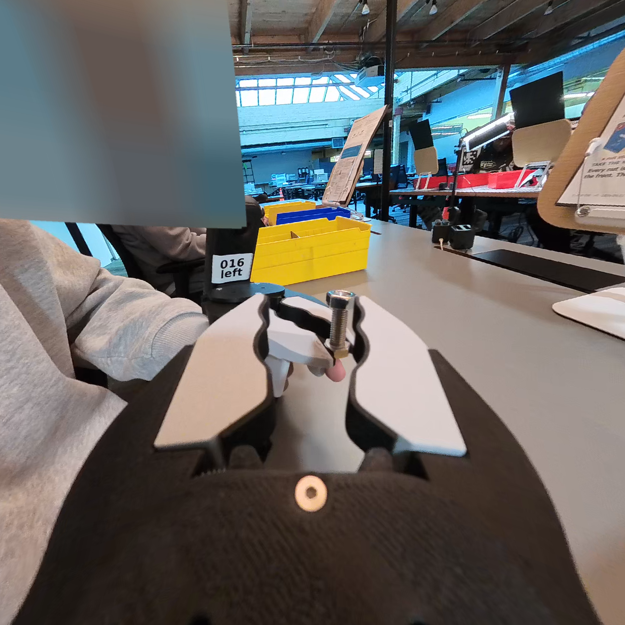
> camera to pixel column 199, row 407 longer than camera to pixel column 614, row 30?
no
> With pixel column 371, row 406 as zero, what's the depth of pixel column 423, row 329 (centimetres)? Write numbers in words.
thirty centimetres
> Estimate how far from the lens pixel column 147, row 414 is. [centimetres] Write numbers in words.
seven centimetres
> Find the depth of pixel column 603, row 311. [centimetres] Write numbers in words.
thirty-six centimetres
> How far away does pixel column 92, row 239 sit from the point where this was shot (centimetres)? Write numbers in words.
three hundred nineteen centimetres
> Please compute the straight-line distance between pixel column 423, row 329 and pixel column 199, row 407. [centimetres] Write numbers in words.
thirty-six centimetres
